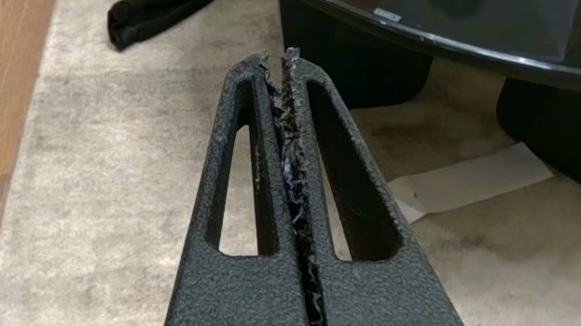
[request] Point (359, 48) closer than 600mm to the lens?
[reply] No
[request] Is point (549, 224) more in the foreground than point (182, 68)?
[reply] Yes
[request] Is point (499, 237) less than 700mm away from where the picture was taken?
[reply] No
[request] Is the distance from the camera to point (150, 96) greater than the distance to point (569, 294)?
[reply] Yes
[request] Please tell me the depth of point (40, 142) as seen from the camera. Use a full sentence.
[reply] The estimated depth of point (40, 142) from the camera is 974mm.
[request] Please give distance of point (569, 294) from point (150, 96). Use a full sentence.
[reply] In the real scene, point (569, 294) and point (150, 96) are separated by 702mm, point to point.
